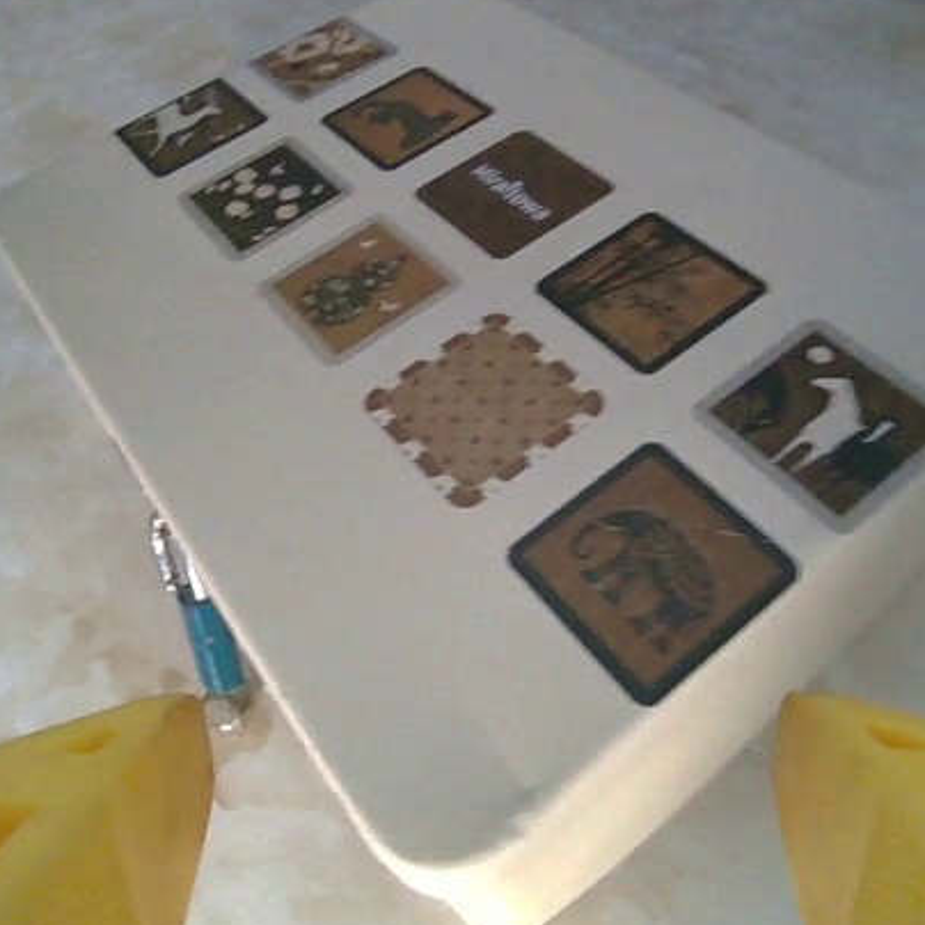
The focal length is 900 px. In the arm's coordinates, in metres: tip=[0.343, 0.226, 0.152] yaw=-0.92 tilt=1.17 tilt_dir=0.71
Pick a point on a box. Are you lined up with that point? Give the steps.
Box: at (443, 596)
Going straight down, the gripper lands: below the image
Offset right in the image: about -0.016 m
Offset up in the image: about 0.047 m
Image right, in the arm's axes = (cos(yaw), sin(yaw)) = (cos(-0.92), sin(-0.92)) = (0.606, -0.796)
Image up, in the arm's axes = (-sin(yaw), cos(yaw)) = (0.796, 0.606)
Move = offset right * image right + offset up * image up = -0.016 * (0.606, -0.796) + 0.047 * (0.796, 0.606) = (0.028, 0.041) m
New position = tip + move = (0.343, 0.226) + (0.028, 0.041) = (0.371, 0.267) m
Length of the move = sqrt(0.028^2 + 0.041^2) = 0.050 m
Lined up (within 0.02 m)? 0.050 >= 0.02, so no
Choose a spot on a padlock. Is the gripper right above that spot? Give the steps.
Padlock: at (207, 642)
Going straight down, the gripper lands: below the image
Offset right in the image: about -0.092 m
Offset up in the image: about 0.074 m
Image right, in the arm's axes = (cos(yaw), sin(yaw)) = (cos(-0.92), sin(-0.92)) = (0.606, -0.796)
Image up, in the arm's axes = (-sin(yaw), cos(yaw)) = (0.796, 0.606)
Move = offset right * image right + offset up * image up = -0.092 * (0.606, -0.796) + 0.074 * (0.796, 0.606) = (0.003, 0.118) m
New position = tip + move = (0.343, 0.226) + (0.003, 0.118) = (0.346, 0.344) m
Length of the move = sqrt(0.003^2 + 0.118^2) = 0.118 m
Lined up (within 0.02 m)? 0.118 >= 0.02, so no
